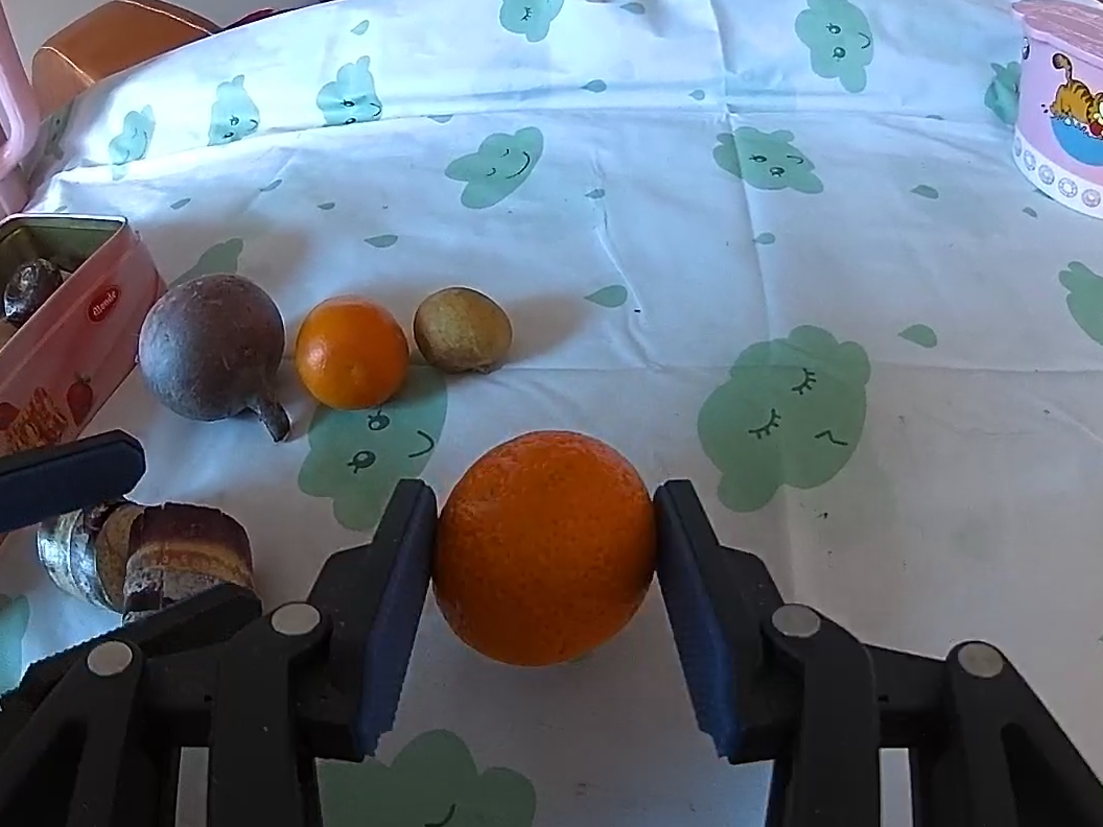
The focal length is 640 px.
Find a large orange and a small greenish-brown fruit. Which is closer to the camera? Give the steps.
Large orange: pixel (545, 527), depth: about 10.4 cm
Small greenish-brown fruit: pixel (465, 330), depth: about 18.6 cm
Compare the depths: 10.4 < 18.6
Answer: large orange
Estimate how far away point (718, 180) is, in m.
0.260
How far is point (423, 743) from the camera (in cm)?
11.6
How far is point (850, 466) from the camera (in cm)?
15.2
